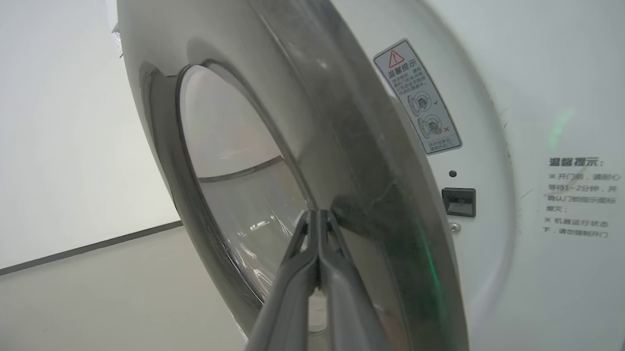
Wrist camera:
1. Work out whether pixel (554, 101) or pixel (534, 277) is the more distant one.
pixel (534, 277)
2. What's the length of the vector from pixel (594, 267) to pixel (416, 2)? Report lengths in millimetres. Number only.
185
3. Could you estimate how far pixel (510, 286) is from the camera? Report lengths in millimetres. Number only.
185
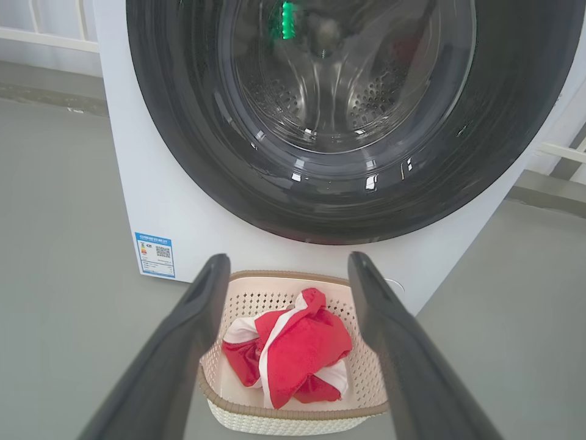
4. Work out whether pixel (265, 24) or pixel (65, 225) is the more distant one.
pixel (65, 225)
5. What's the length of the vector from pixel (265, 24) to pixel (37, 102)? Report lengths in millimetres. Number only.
1273
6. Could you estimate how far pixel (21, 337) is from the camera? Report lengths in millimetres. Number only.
491
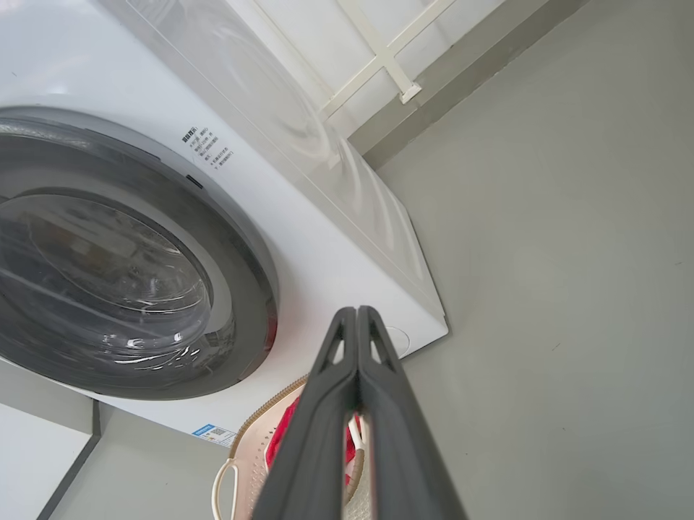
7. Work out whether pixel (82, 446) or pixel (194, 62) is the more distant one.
pixel (82, 446)
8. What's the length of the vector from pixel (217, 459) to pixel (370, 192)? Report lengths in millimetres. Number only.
760
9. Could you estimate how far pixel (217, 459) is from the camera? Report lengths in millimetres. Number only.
887
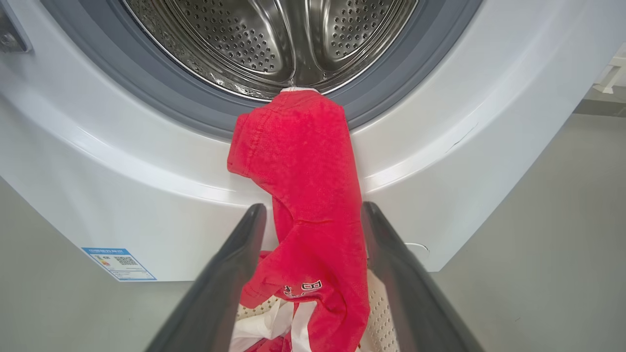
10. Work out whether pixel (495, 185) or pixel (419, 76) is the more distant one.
pixel (495, 185)
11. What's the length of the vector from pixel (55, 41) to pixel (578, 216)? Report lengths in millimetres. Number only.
960
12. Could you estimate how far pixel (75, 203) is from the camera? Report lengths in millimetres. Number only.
270
